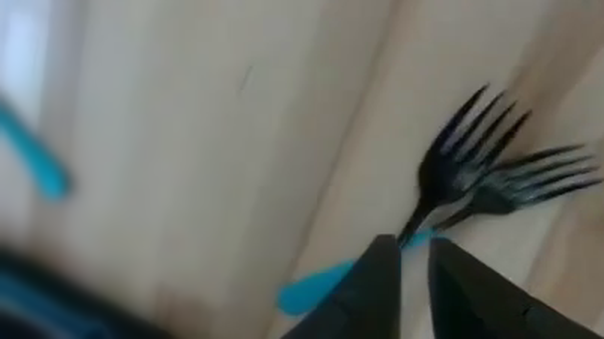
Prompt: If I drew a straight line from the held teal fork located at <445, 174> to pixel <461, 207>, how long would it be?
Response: 0.017 m

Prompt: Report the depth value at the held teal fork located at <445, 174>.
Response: 0.212 m

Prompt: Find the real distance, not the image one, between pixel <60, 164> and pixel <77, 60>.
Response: 0.064 m

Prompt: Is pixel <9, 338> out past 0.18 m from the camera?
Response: Yes

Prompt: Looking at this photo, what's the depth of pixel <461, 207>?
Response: 0.213 m

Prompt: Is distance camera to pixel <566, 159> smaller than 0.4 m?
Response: Yes

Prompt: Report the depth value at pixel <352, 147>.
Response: 0.226 m

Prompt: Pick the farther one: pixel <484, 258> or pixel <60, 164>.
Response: Pixel <60, 164>

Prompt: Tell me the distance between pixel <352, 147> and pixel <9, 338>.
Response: 0.264 m

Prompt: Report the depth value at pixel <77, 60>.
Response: 0.268 m

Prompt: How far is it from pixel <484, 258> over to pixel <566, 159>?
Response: 0.059 m

